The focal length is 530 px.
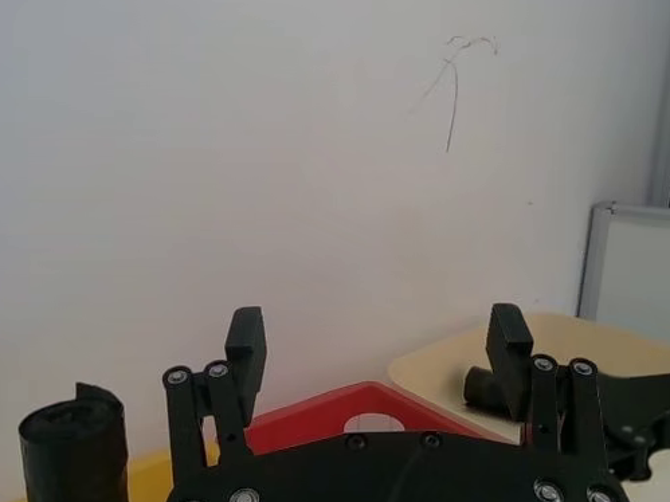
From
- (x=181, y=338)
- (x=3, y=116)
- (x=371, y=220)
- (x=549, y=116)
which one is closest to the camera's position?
(x=3, y=116)

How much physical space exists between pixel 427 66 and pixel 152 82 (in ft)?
1.114

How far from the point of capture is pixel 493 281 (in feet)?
2.632

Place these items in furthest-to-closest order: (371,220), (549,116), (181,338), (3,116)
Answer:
(549,116), (371,220), (181,338), (3,116)

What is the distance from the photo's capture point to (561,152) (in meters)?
0.875

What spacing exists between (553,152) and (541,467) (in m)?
0.836

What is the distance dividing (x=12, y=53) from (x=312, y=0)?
262 millimetres

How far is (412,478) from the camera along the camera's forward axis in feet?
0.373

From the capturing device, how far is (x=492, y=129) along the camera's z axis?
738 millimetres

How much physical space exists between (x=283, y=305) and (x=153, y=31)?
26.6 cm

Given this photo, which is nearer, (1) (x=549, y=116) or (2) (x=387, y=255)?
(2) (x=387, y=255)

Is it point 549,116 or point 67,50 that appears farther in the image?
point 549,116

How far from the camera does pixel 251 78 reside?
47.6cm

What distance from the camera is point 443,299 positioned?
0.732 metres

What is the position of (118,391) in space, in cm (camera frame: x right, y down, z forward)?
(-17.1, 11.2, 42.6)

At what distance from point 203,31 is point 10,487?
37.0cm

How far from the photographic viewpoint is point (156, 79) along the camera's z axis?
0.420 m

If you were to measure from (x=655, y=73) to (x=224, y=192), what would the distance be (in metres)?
1.030

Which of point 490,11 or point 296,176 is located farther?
point 490,11

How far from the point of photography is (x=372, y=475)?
0.115 metres

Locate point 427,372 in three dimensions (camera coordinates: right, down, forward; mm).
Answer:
(120, 157, 669)

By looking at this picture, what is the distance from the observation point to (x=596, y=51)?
0.891 meters

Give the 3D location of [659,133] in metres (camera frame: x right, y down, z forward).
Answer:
(0.727, -0.264, 1.141)
